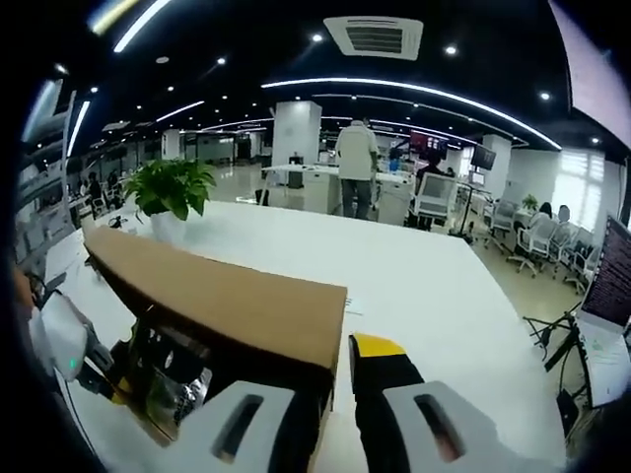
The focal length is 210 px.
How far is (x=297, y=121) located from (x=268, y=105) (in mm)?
1039

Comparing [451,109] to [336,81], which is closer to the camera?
[336,81]

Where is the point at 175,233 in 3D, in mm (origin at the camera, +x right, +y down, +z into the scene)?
(-558, -25, 586)

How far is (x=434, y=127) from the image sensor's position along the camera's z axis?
5174 millimetres

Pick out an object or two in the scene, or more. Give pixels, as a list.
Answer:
- lid (228, 305)

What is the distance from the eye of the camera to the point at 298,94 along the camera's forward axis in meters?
4.275

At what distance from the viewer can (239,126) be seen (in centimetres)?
522.3

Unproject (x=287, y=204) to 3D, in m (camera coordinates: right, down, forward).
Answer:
(-0.834, -0.677, 3.842)

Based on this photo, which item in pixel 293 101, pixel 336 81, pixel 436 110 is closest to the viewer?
pixel 336 81

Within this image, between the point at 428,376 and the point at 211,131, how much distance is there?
7.265m

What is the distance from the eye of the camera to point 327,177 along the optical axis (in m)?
3.030

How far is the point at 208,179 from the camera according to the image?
2.020 feet

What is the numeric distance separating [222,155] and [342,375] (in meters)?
6.813

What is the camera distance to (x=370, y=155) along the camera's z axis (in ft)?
7.888

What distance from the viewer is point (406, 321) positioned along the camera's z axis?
0.390 meters

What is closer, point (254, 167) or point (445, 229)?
point (445, 229)

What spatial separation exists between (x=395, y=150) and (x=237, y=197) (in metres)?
4.322

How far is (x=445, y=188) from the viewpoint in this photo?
225.9cm
